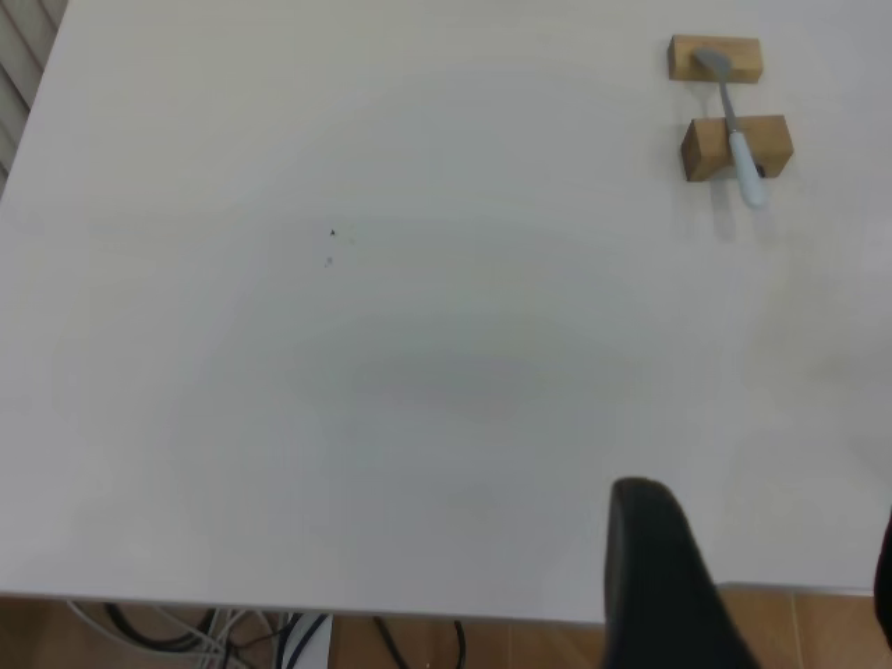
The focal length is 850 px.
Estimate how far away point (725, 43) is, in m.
0.611
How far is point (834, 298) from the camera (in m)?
0.540
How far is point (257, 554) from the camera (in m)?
0.468
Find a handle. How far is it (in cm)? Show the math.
Position in the image: (754, 194)
Opposite edges: (733, 131), (759, 208)
Apparent size = √((759 - 733)² + (208 - 131)²) = 81 px
Actual size ≈ 5.3 cm
Depth = focal length × actual size / apparent size = 850 × 5.3 / 81 = 55.6 cm
